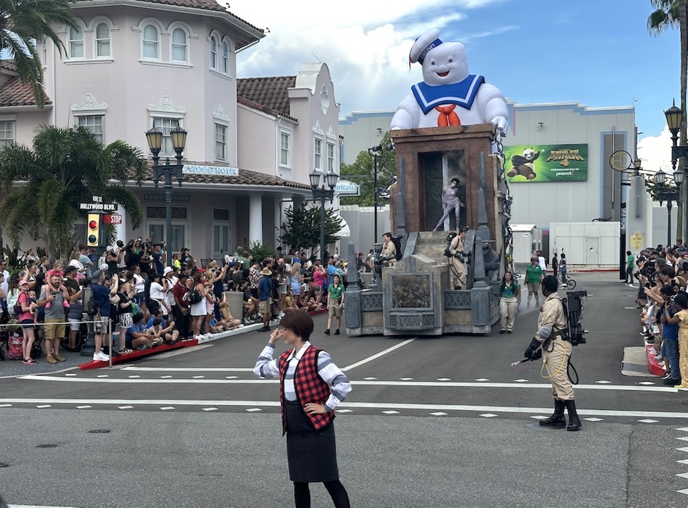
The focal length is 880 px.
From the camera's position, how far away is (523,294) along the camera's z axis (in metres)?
35.3

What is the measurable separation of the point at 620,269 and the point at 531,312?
22.0 metres

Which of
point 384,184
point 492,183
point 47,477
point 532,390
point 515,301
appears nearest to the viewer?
point 47,477

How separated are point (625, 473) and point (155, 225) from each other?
2905 cm

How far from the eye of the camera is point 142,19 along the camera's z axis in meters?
33.4

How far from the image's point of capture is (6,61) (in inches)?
1501

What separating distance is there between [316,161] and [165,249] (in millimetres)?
14689

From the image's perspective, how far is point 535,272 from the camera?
92.4ft

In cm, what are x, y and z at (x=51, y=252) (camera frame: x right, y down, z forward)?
(-814, -3, 2450)

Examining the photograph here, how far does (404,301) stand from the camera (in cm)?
2064

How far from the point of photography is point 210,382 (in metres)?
14.7

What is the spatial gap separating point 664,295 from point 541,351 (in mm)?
4229

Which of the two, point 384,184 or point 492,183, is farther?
point 384,184

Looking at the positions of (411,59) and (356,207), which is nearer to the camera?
(411,59)

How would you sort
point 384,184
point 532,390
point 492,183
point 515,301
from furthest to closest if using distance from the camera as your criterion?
point 384,184 → point 492,183 → point 515,301 → point 532,390

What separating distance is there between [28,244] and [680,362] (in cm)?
2736

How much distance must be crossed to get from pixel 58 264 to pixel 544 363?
10700 millimetres

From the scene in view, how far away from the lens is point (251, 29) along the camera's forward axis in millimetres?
36875

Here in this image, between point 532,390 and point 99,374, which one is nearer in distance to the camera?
point 532,390

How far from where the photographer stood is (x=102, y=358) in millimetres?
17141

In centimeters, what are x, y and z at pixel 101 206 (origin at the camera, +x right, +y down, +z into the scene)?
(-527, -103, 1911)

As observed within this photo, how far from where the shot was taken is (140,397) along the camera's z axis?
13.2m

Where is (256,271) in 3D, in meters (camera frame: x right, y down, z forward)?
(-2.50, 0.51, 25.20)
